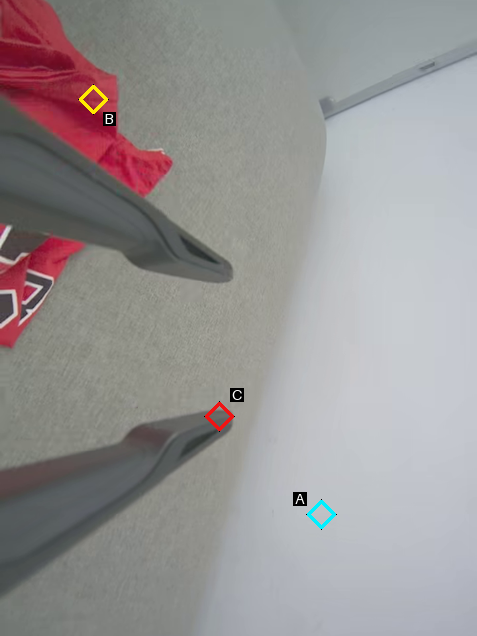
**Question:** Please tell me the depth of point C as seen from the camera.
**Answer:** about 0.098 metres

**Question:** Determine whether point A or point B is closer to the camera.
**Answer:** point B

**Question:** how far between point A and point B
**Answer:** about 0.553 metres

